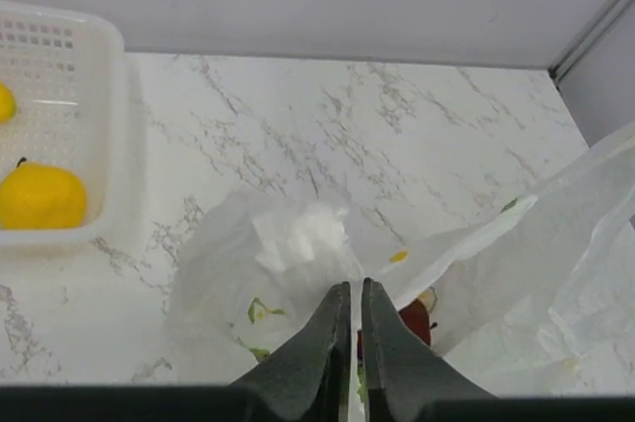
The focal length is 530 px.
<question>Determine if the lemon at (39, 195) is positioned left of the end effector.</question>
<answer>yep</answer>
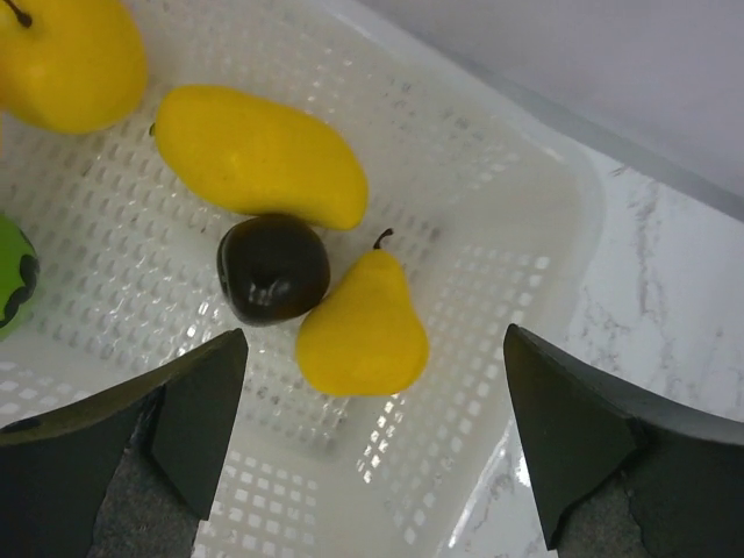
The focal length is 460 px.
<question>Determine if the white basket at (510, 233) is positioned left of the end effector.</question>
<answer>nope</answer>
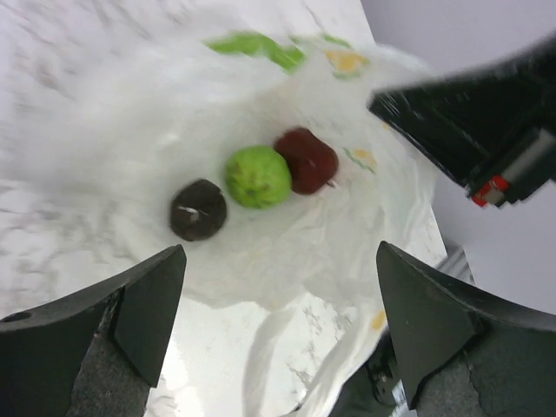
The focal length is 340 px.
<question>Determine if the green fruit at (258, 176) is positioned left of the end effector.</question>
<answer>yep</answer>
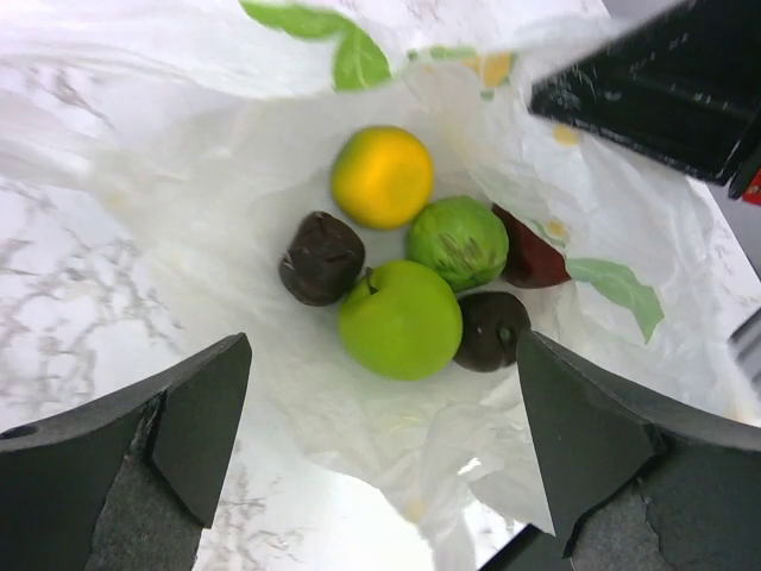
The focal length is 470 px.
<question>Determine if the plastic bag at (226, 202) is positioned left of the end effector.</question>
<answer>yep</answer>
